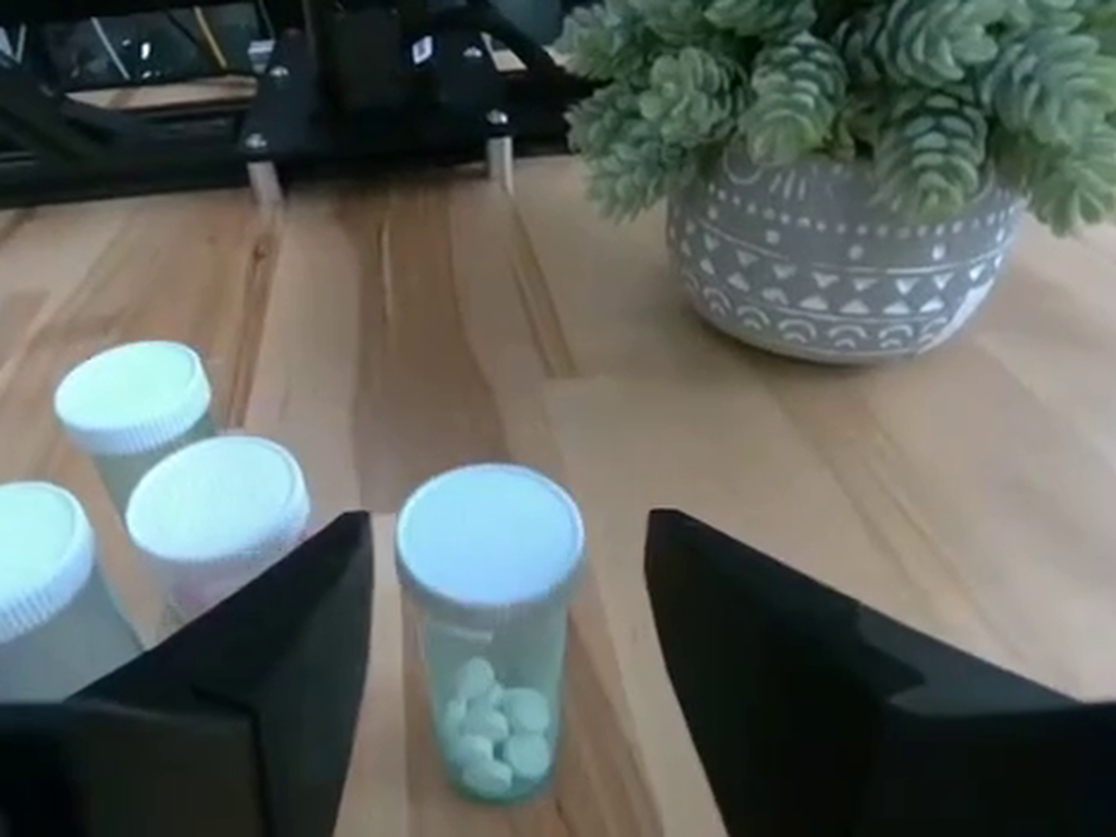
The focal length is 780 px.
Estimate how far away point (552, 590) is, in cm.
9.9
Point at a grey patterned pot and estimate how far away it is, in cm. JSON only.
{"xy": [840, 284], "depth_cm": 19.5}
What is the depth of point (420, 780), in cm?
14.2
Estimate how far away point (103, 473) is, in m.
0.139
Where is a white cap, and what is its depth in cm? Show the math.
Pixel: (134, 394)
Opposite edges: (62, 422), (204, 374)
Size in pixels = √((204 − 62)² + (422 − 374)²) = 150 px
Actual size ≈ 2.5 cm
Depth = focal length × actual size / size in pixels = 780 × 2.5 / 150 = 13.0 cm
